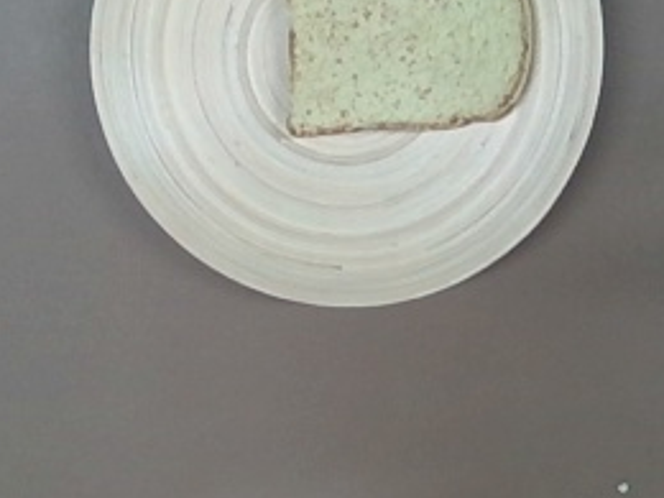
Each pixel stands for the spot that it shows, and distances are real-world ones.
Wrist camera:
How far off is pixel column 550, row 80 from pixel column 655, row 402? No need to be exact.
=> Straight line: 23 cm.
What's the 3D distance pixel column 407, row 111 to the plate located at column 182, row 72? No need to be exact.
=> Around 14 cm, point to point.
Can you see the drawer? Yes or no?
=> No
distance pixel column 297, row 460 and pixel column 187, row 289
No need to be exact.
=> 14 cm
